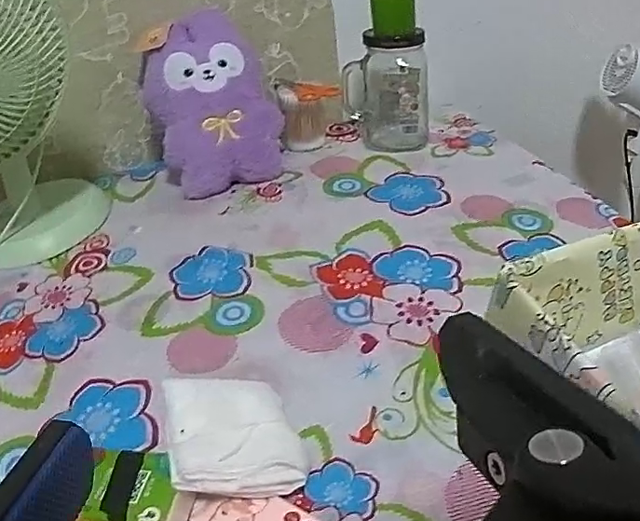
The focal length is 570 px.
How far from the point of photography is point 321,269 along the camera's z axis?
0.48 m

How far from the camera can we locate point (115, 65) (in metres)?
0.65

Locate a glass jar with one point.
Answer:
(396,87)

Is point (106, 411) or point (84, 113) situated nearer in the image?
point (106, 411)

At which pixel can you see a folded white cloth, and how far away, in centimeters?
(232, 435), 29.7 centimeters

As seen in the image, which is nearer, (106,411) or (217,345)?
(106,411)

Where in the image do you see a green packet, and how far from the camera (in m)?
(129, 493), 0.277 m

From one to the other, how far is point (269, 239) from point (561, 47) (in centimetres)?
62.1

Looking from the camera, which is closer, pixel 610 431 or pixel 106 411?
pixel 610 431

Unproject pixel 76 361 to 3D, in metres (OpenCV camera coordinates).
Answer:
(-0.188, 0.077, 0.411)

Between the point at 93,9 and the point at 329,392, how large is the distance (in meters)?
0.53

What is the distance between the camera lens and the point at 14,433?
349mm

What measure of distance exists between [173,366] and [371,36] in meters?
0.42

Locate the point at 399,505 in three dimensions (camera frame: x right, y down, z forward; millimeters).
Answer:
(43, 133, 289)

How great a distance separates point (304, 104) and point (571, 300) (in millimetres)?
438

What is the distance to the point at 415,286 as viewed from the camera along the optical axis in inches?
17.74

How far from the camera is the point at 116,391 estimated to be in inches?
15.01

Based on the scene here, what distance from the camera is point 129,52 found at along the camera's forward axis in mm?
645

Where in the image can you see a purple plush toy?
(214,104)

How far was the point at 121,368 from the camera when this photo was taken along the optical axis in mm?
402

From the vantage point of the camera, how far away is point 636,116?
764mm

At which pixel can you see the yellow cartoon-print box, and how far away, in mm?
[590,253], 305 mm

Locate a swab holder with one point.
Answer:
[305, 119]
